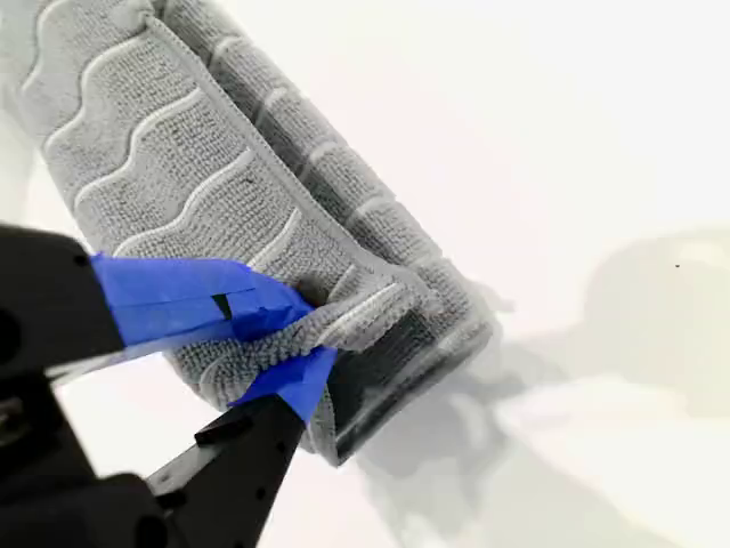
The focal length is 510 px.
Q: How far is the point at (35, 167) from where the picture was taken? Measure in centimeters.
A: 26.0 centimeters
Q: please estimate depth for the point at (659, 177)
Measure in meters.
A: 0.148 meters
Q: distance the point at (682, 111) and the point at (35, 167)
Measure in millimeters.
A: 280 millimeters
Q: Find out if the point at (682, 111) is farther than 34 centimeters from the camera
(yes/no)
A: no
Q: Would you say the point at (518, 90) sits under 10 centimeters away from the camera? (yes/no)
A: no
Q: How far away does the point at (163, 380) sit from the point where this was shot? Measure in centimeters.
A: 25.7 centimeters
